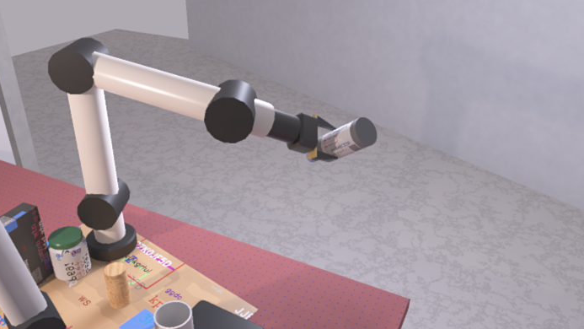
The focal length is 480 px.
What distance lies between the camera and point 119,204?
1040 mm

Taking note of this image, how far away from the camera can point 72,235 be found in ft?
3.26

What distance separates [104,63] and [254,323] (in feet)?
1.85

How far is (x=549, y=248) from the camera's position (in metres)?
2.45

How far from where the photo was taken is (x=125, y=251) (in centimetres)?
108.1

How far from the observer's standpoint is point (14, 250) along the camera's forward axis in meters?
0.64

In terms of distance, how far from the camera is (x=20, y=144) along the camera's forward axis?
2564 millimetres

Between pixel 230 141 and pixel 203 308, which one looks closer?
pixel 230 141

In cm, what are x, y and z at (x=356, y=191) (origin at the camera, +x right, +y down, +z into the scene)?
(38.3, 15.8, 289.2)

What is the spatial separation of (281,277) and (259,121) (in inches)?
14.86

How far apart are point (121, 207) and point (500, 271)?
1876 millimetres

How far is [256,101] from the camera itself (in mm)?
860

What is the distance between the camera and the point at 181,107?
0.85 m

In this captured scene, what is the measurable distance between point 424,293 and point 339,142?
142.4cm

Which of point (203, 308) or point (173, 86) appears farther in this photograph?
point (203, 308)

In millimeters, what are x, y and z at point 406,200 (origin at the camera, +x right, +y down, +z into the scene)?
(665, 207, 2815)
